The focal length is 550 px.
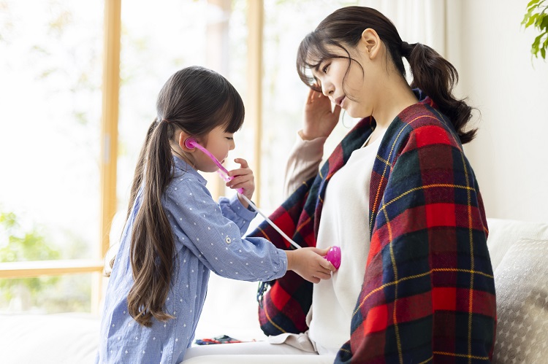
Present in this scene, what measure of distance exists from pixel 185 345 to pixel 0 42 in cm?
198

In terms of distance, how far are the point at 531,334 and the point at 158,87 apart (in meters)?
2.42

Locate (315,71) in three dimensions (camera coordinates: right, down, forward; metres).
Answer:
(0.11, -0.29, 1.45)

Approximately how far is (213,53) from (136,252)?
86.4 inches

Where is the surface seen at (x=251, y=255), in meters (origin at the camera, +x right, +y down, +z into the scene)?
(-0.05, 0.17, 1.27)

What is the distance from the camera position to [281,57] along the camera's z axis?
3.48 metres

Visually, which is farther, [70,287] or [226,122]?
[70,287]

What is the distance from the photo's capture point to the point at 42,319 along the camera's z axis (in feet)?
5.67

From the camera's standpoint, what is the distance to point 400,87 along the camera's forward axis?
1.38 meters

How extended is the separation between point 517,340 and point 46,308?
2.40 meters

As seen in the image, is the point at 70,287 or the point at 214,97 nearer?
the point at 214,97

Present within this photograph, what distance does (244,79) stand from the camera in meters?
3.44

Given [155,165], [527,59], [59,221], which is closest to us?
[155,165]

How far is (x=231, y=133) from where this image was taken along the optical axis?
1.43 metres

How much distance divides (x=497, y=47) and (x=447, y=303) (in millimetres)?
1790

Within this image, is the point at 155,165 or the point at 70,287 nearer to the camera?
the point at 155,165

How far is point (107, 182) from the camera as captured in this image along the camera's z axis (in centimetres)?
285

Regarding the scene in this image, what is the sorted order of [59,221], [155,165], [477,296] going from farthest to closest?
[59,221]
[155,165]
[477,296]

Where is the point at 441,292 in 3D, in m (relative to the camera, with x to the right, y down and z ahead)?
(0.33, 0.22, 1.09)

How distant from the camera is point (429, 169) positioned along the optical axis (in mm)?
1109

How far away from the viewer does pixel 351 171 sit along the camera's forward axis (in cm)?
136

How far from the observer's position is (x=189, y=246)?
1.26 m

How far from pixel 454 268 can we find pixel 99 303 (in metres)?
2.25
